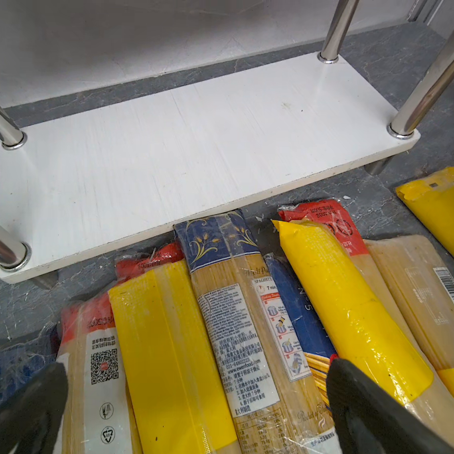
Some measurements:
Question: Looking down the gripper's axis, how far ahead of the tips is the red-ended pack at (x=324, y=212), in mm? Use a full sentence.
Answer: The red-ended pack at (x=324, y=212) lies ahead of the gripper tips, along the gripper axis, by 226 millimetres.

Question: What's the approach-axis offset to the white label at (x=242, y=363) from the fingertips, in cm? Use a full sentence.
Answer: The gripper's remaining advance to be level with the white label at (x=242, y=363) is 8.1 centimetres.

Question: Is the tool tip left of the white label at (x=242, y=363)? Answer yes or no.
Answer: Yes

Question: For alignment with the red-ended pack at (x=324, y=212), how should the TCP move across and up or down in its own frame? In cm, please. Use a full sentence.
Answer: Aligning the claw with the red-ended pack at (x=324, y=212) in gripper coordinates takes 15.2 centimetres to the right and 3.8 centimetres down.

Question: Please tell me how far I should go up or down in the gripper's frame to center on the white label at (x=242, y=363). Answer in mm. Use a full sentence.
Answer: In the end effector's frame, the vertical correction needed to align with the white label at (x=242, y=363) is 95 millimetres down.

